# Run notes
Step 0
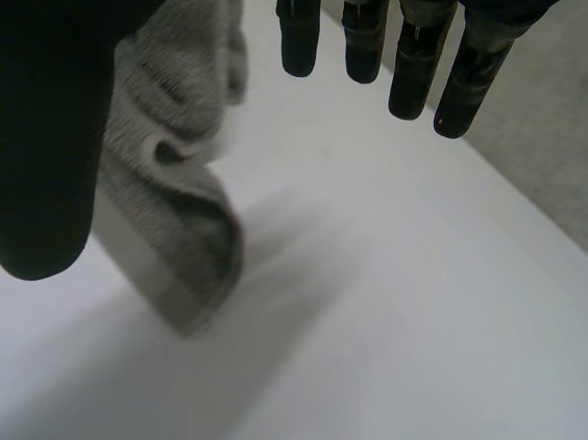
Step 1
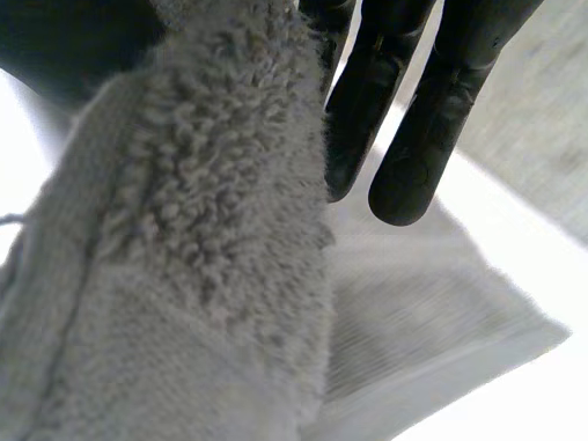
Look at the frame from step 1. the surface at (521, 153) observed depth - 578 mm
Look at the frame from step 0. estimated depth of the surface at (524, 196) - 640 mm
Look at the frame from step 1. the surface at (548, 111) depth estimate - 554 mm
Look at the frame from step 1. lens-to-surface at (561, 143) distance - 552 mm
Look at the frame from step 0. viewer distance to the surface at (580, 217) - 613 mm
